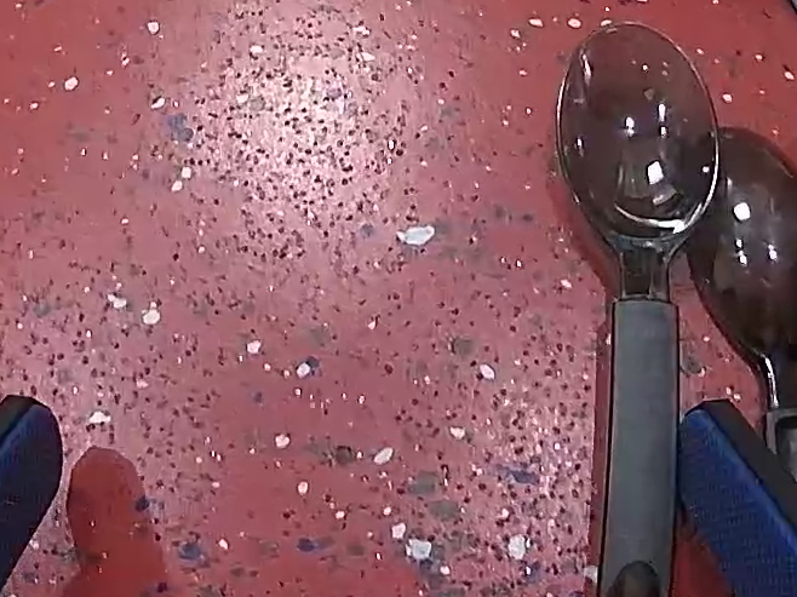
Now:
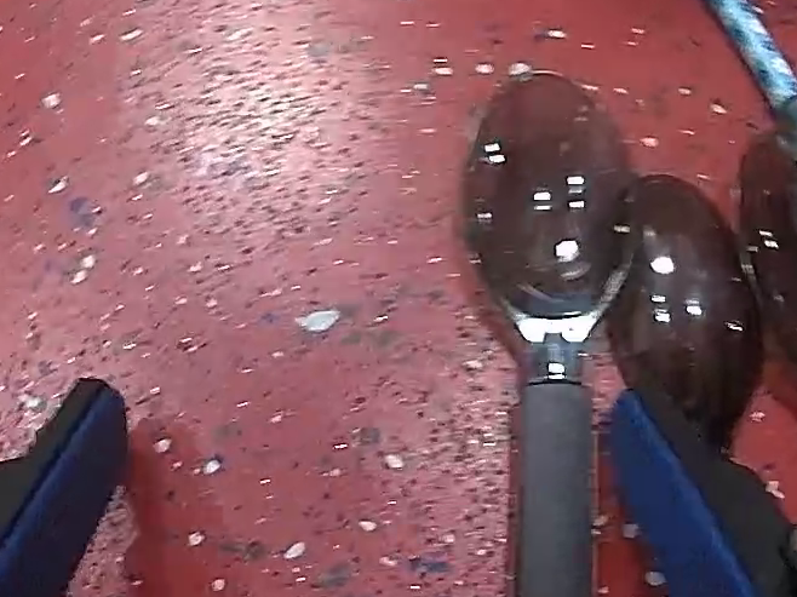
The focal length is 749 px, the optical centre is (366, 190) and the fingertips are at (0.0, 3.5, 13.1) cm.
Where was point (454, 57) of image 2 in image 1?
[546, 10]
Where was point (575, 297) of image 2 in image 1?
[664, 218]
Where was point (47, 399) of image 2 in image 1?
[133, 300]
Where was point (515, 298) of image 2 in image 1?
[605, 220]
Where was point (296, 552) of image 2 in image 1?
[384, 457]
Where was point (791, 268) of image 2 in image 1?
out of view
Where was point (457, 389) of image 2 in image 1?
[548, 305]
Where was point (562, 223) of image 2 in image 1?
[651, 145]
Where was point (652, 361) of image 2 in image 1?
[732, 296]
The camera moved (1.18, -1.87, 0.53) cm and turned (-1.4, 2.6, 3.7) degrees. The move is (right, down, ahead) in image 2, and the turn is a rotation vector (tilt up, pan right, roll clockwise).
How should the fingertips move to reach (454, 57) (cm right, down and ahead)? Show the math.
Match in image 1: (546, 10)
Lens distortion: small
Corrected for the turn = (546, 10) rotated by (1.4, -2.6, -3.7) degrees = (499, -18)
Shift in y = -18 - 57 = -75 px
Pixels from centre = -18 - 190 = -208 px
Depth = (focal length · move down - pixels from centre · move ahead) / shift = (749 · (-1.87) - (-208) · 0.53) / (-75) = (-1400.63 - (-110.24)) / (-75) = -1290.39 / (-75) = 17.2 cm
Right of the camera = (x - centre x) · depth / focal length = (454 - 366) · 17.2 / 749 = 2.0 cm
Down from the camera = (y - centre y) · depth / focal length = (57 - 190) · 17.2 / 749 = -3.1 cm
Offset = (right, down, depth) - fingertips = (2.0, -3.1, 17.2) - (0.0, 3.5, 13.1) = (2.0, -6.6, 4.1) cm
Between the fingers? no
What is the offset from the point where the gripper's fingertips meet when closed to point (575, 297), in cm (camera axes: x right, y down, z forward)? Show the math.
Match in image 1: (664, 218)
Lens distortion: large, but it mostly cancels out here
Corrected for the turn = (664, 218) rotated by (1.4, -2.6, -3.7) degrees = (626, 182)
Shift in y = 182 - 297 = -115 px
Pixels from centre = 182 - 190 = -8 px
Depth = (focal length · move down - pixels from centre · move ahead) / shift = (749 · (-1.87) - (-8) · 0.53) / (-115) = (-1400.63 - (-4.24)) / (-115) = -1396.39 / (-115) = 12.1 cm
Right of the camera = (x - centre x) · depth / focal length = (575 - 366) · 12.1 / 749 = 3.4 cm
Down from the camera = (y - centre y) · depth / focal length = (297 - 190) · 12.1 / 749 = 1.7 cm
Offset = (right, down, depth) - fingertips = (3.4, 1.7, 12.1) - (0.0, 3.5, 13.1) = (3.4, -1.8, -1.0) cm
Between the fingers? no
